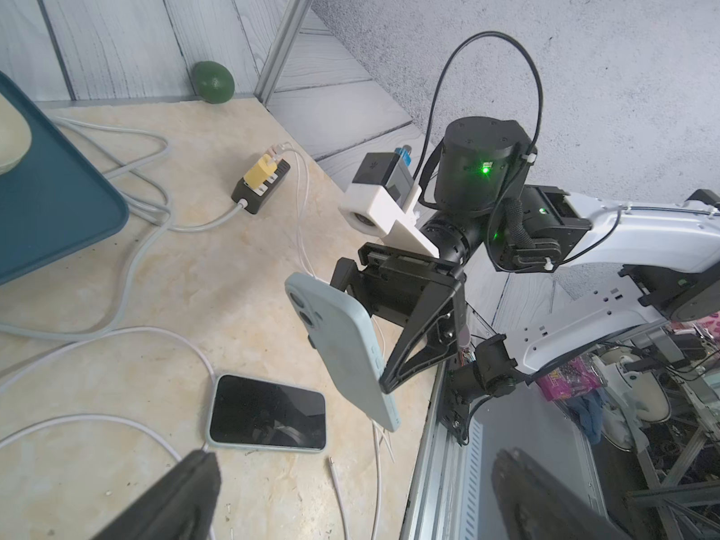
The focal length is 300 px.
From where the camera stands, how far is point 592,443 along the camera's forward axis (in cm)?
86.8

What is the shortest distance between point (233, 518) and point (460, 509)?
350 millimetres

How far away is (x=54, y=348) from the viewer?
25.9cm

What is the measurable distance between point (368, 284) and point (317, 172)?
50.1 centimetres

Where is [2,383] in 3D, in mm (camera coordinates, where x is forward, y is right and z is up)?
(228, -292, -86)

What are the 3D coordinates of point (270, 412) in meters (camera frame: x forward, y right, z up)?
(0.349, -0.107, -0.160)

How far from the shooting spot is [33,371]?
0.798 feet

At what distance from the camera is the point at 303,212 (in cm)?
60.5

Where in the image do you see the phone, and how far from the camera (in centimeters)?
(340,345), 19.9 centimeters

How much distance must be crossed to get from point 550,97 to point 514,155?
1.774ft

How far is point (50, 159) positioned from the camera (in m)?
0.315

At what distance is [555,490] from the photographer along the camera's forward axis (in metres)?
0.072

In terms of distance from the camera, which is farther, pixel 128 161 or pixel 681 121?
pixel 681 121

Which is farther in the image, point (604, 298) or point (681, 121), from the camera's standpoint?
point (681, 121)

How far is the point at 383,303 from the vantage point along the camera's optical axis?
28.5cm

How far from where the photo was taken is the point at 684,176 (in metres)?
0.635

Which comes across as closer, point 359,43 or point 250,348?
point 250,348

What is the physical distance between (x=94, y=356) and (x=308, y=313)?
23.5cm
